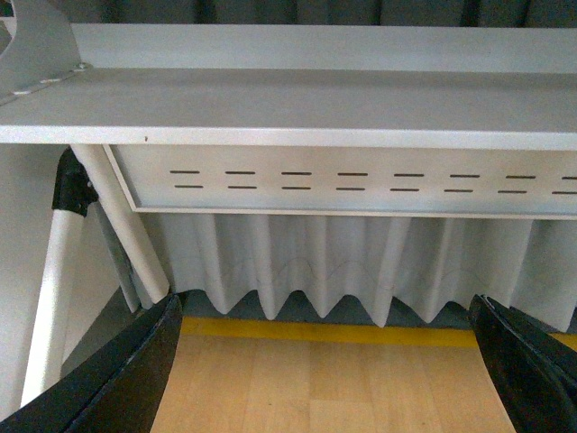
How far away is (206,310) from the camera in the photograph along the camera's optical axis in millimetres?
837

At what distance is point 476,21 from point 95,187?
621mm

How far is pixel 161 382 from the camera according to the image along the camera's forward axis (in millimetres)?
88

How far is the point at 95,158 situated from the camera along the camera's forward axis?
0.510 metres

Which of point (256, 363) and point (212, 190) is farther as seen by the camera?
point (256, 363)

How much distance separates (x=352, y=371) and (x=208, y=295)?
1.119 feet

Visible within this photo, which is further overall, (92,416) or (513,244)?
(513,244)

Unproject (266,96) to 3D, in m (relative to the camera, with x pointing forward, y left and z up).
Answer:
(0.461, 0.028, 0.160)

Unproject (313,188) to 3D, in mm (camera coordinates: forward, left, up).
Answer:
(559, -39, 51)

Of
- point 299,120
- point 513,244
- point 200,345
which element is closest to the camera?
point 299,120

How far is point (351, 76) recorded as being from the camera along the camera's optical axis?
1.757ft

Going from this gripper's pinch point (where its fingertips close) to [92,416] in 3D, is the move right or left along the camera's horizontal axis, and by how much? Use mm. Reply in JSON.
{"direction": "left", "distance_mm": 43}

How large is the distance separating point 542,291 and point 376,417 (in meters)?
0.400

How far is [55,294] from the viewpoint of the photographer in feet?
1.548

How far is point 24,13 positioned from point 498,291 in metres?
0.871

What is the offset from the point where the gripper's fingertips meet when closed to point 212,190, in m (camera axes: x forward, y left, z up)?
(0.453, 0.126, 0.069)

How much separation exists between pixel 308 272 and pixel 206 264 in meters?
0.218

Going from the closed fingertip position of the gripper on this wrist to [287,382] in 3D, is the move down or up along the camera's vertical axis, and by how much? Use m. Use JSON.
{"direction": "down", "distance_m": 0.295}

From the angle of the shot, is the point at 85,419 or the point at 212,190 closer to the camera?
the point at 85,419

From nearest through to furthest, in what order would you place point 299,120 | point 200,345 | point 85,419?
point 85,419, point 299,120, point 200,345

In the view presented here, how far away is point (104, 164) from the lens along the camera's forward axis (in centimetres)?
52.1

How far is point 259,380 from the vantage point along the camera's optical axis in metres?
0.712

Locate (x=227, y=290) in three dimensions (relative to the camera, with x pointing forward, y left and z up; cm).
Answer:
(78.5, 13.2, -15.1)

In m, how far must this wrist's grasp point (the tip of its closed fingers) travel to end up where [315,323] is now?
0.756

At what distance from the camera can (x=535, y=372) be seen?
7.5 cm

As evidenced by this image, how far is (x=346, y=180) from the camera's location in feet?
1.803

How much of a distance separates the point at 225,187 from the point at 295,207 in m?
0.114
